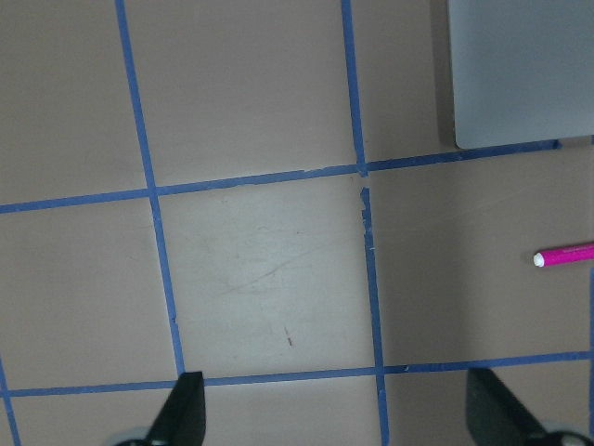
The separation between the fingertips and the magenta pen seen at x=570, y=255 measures 0.406 metres.
